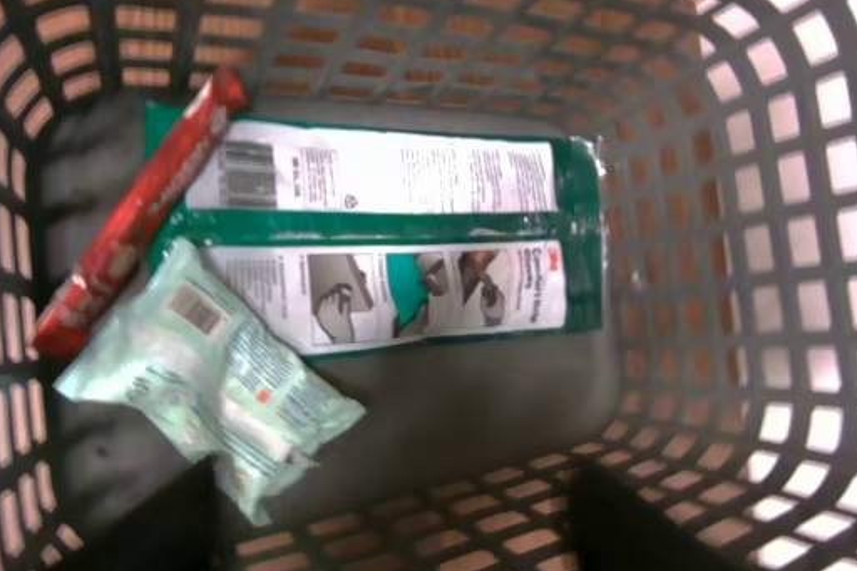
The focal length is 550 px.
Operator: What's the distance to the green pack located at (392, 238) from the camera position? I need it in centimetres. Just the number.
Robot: 32.6
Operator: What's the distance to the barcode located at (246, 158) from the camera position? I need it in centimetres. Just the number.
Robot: 29.4
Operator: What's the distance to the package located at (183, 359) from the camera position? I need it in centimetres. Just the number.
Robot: 25.6
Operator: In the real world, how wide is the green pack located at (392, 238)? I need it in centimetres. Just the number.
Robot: 13.2
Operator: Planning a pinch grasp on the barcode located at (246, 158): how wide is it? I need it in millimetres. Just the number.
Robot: 27
